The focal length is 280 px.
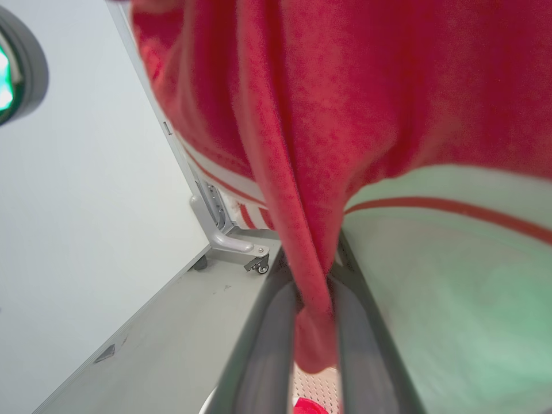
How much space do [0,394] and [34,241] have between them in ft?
0.917

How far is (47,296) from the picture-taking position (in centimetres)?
57.6

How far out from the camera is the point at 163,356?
2.329ft

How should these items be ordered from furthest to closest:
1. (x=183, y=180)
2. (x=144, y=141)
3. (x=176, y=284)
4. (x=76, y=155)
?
(x=176, y=284), (x=183, y=180), (x=144, y=141), (x=76, y=155)

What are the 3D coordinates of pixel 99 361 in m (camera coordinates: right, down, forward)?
(-0.426, 0.375, 0.709)

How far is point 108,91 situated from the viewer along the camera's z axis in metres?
0.636

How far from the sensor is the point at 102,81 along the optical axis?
2.052 ft

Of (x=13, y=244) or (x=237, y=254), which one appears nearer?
(x=13, y=244)

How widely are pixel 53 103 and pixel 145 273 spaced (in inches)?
16.52

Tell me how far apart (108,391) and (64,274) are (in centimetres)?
30.0

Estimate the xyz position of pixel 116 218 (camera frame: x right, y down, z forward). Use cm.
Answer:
(-36.2, 2.6, 67.7)

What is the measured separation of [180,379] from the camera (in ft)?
2.101

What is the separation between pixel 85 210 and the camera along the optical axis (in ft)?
2.041

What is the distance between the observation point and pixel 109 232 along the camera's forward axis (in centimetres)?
66.7

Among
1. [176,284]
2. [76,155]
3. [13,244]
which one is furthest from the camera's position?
[176,284]

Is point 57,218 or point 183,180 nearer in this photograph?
point 57,218

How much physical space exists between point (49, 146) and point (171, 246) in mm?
357

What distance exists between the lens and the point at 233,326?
0.722 meters

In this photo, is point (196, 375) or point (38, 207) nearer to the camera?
point (38, 207)

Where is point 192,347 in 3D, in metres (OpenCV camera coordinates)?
(-0.201, 0.342, 0.705)

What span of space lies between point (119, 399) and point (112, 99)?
0.664 m

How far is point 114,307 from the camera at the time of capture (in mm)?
688

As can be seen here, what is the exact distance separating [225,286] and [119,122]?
511 mm
